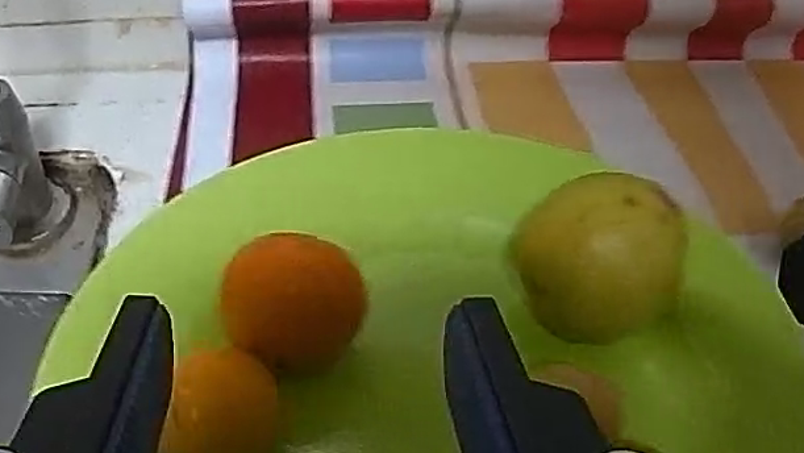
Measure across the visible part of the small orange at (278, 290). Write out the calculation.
Physical span: about 3.9 cm
Endpoints: (230, 260), (353, 336)
Span in the image = sqrt((353 - 230)^2 + (336 - 260)^2) = 145 px
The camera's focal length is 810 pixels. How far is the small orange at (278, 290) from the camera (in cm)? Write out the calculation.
Distance from the camera = focal length * physical span / span in the image = 810 * 3.9 / 145 = 21.8 cm
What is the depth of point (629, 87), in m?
0.333
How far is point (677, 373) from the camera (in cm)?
21.1
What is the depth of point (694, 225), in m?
0.243
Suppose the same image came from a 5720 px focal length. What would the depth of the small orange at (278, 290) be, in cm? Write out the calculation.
Distance from the camera = focal length * physical span / span in the image = 5720 * 3.9 / 145 = 153.8 cm
